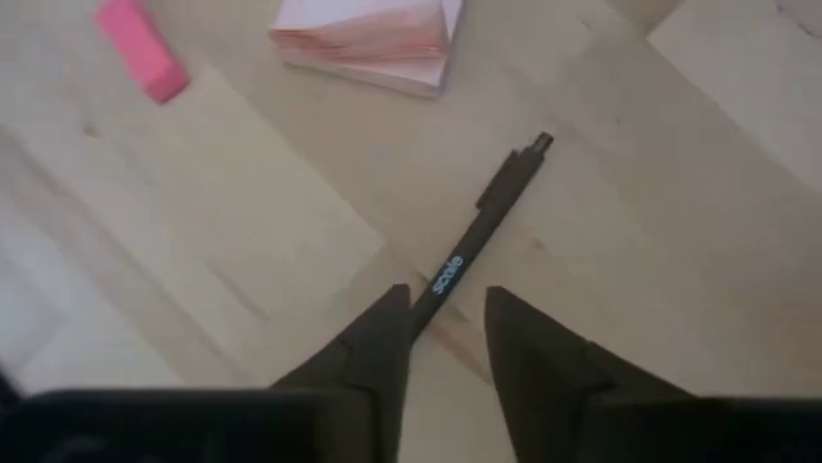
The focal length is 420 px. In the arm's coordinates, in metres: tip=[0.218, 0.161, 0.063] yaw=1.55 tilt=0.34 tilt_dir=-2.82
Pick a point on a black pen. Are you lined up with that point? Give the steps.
Black pen: pixel (478, 234)
Going straight down, the gripper lands at: (452, 266)
Gap right in the image ≈ 0.012 m
Gap up in the image ≈ 0.014 m
Image right, in the arm's axes = (cos(yaw), sin(yaw)) = (cos(1.55), sin(1.55)) = (0.021, 1.000)
Image up, in the arm's axes = (-sin(yaw), cos(yaw)) = (-1.000, 0.021)
Move = gap right × image right + gap up × image up = 0.012 × (0.021, 1.000) + 0.014 × (-1.000, 0.021) = (-0.014, 0.012) m
Goal = tip + move = (0.218, 0.161) + (-0.014, 0.012) = (0.204, 0.173) m
Length of the move = √((-0.014)² + 0.012²) = 0.018 m
Lined up (within 0.02 m)? 0.018 < 0.02, so yes
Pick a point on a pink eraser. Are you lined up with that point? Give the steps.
Pink eraser: pixel (141, 48)
Going straight down, the gripper lands at: (452, 266)
Gap right in the image ≈ -0.143 m
Gap up in the image ≈ 0.099 m
Image right, in the arm's axes = (cos(yaw), sin(yaw)) = (cos(1.55), sin(1.55)) = (0.021, 1.000)
Image up, in the arm's axes = (-sin(yaw), cos(yaw)) = (-1.000, 0.021)
Move = gap right × image right + gap up × image up = -0.143 × (0.021, 1.000) + 0.099 × (-1.000, 0.021) = (-0.102, -0.141) m
Goal = tip + move = (0.218, 0.161) + (-0.102, -0.141) = (0.116, 0.020) m
Length of the move = √((-0.102)² + (-0.141)²) = 0.174 m
Lined up (within 0.02 m)? 0.174 ≥ 0.02, so no
